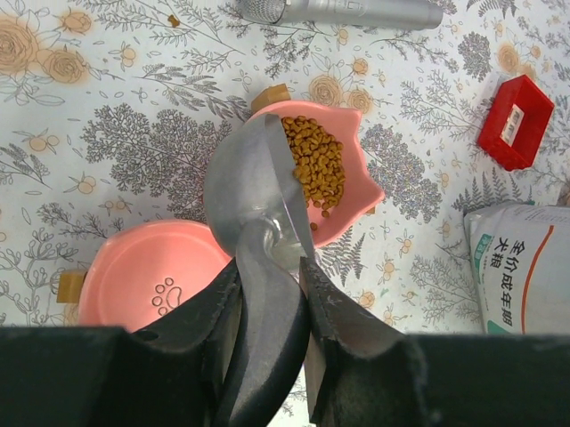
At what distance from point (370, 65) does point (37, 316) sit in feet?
1.304

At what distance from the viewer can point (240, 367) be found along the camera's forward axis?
9.4 centimetres

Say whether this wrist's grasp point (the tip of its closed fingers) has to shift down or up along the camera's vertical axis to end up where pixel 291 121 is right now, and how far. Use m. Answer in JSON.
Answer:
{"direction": "up", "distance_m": 0.102}

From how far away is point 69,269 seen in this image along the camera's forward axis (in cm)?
30.1

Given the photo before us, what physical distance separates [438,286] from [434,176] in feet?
0.422

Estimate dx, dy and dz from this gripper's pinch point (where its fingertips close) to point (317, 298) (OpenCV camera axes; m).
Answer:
(0.013, 0.002, -0.048)

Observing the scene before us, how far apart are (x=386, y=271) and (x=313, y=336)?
344mm

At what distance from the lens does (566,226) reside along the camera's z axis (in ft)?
1.159

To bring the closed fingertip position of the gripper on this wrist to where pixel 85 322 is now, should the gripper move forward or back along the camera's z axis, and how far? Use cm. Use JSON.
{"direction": "forward", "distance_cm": 11.4}

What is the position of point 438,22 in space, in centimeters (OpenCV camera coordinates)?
(17.5, -21.7, 43.7)

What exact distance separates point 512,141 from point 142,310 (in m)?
0.490

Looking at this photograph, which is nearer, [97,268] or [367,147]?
[97,268]

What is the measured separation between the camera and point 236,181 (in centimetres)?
15.9

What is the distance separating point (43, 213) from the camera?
0.296m

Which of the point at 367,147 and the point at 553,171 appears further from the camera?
the point at 553,171

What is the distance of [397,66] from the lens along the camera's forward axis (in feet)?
1.435

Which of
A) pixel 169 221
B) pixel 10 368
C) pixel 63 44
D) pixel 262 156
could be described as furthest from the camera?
pixel 63 44

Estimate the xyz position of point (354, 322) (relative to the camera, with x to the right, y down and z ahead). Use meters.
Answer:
(0.015, 0.024, 0.084)

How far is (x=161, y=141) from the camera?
333 millimetres

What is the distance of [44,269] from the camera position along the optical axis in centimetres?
29.4

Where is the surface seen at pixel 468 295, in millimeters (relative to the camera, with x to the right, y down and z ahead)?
(223, 101, 466)

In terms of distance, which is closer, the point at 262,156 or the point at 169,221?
the point at 262,156

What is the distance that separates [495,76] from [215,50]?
368mm

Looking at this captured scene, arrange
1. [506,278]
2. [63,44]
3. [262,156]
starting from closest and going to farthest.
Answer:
[262,156]
[63,44]
[506,278]

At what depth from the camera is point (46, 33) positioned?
30.2 centimetres

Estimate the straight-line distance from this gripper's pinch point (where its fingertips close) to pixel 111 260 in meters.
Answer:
0.183

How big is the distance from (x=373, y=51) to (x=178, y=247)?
0.987 feet
